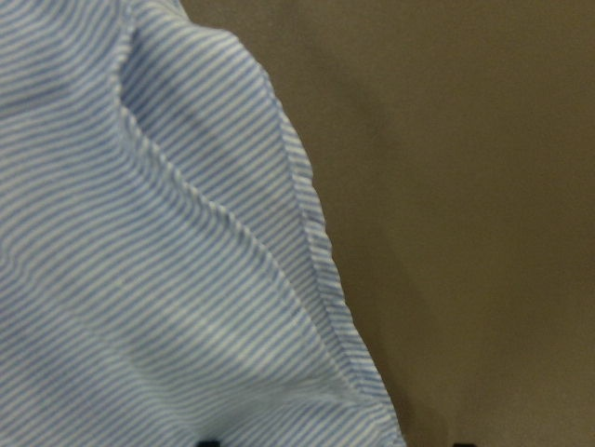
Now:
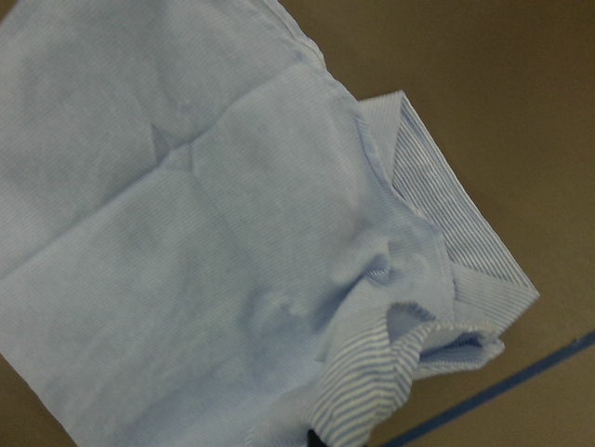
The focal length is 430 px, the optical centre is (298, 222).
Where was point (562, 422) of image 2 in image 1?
out of view
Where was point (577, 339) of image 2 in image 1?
out of view
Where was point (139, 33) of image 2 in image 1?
out of view
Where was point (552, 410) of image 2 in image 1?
out of view
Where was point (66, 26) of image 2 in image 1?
out of view
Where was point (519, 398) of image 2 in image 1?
out of view
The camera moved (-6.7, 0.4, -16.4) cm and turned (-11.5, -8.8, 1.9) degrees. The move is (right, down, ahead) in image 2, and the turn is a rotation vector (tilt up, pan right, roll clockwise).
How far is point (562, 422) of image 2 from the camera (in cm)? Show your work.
In image 1: out of view, so can't triangulate
Depth by eye ≈ 32.9 cm
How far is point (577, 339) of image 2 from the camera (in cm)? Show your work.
In image 1: out of view, so can't triangulate
Depth by eye ≈ 31.6 cm
